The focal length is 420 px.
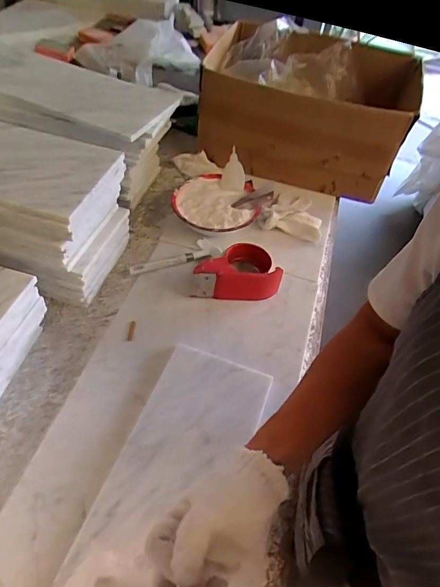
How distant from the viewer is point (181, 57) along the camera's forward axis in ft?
3.655

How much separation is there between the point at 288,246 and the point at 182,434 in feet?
1.309

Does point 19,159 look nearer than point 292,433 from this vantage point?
No

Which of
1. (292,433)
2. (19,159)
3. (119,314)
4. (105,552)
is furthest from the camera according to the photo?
(119,314)

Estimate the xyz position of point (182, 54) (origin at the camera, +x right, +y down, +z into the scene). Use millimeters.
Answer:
(-101, -637, 1117)

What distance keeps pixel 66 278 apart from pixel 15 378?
16.0 centimetres

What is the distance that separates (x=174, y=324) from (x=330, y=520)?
1.193 ft

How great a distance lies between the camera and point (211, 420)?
0.565 m

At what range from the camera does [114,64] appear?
3.543 feet

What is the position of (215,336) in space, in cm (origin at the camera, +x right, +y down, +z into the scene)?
(-0.7, 6.7, 64.9)

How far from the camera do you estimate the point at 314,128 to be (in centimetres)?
80.9

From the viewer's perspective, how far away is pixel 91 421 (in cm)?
56.3

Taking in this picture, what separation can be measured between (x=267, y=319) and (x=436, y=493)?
1.470 feet

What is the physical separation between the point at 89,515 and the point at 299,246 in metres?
0.547

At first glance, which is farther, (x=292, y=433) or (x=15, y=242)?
(x=15, y=242)

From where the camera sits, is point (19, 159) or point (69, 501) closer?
point (69, 501)

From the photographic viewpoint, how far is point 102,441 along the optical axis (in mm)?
554

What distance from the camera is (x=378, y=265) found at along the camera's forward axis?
2048 mm

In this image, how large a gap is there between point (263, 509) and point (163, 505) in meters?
0.180

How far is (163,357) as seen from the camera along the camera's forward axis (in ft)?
2.039

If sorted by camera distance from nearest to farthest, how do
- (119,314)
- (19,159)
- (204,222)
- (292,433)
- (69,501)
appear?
(292,433), (69,501), (19,159), (119,314), (204,222)

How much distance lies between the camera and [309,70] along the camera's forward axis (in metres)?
0.914

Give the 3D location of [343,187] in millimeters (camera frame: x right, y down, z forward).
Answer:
(252, -217, 853)
